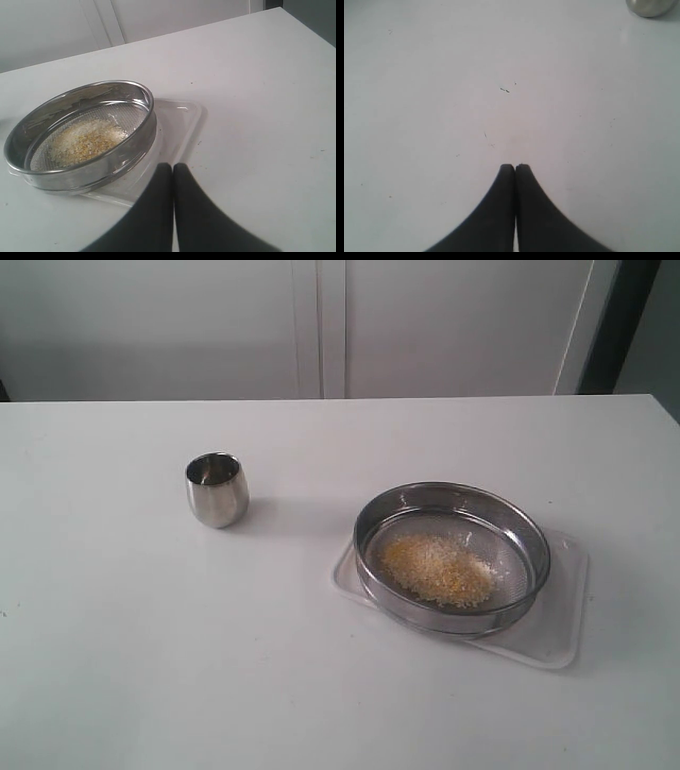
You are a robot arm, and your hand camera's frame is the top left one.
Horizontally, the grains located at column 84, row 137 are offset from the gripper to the left.
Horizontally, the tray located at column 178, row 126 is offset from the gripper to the right.
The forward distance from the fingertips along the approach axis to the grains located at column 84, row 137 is 226 mm.
